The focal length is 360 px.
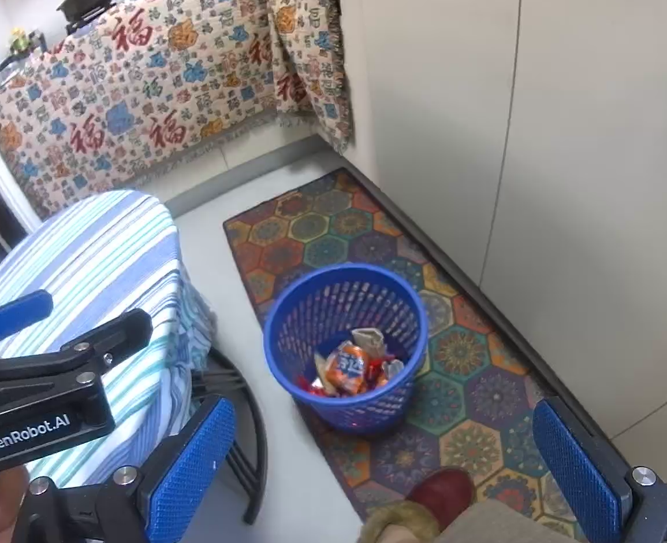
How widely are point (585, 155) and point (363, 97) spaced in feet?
1.97

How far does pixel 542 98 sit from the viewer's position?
353mm

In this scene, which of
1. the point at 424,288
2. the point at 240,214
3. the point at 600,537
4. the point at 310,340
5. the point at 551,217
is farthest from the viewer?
the point at 240,214

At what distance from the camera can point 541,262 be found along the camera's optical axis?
0.49 m

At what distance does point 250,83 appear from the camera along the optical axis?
40.60 inches

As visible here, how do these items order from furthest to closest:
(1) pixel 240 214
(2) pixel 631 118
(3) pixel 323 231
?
(1) pixel 240 214 → (3) pixel 323 231 → (2) pixel 631 118

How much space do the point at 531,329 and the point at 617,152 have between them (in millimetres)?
390

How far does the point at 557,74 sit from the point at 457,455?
66.3 centimetres

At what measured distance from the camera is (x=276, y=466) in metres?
0.67

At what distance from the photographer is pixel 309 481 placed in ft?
2.10

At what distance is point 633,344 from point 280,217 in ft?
3.34

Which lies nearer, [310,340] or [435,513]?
[435,513]

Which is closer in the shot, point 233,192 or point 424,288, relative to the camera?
point 424,288

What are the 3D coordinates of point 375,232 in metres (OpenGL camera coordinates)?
(0.118, 0.112, -1.021)

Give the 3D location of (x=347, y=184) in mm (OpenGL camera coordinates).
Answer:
(43, 295, -1195)

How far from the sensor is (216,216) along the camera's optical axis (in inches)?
48.16

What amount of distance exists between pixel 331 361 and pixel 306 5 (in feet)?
2.83

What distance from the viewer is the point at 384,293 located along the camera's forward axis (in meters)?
0.63

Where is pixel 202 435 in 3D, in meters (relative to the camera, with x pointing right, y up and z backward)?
(-0.038, -0.045, -0.088)

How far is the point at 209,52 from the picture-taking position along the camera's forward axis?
89.8 cm

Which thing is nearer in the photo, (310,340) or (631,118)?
(631,118)

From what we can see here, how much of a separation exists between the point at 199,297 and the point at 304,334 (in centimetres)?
31.6

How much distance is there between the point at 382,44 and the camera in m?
0.62
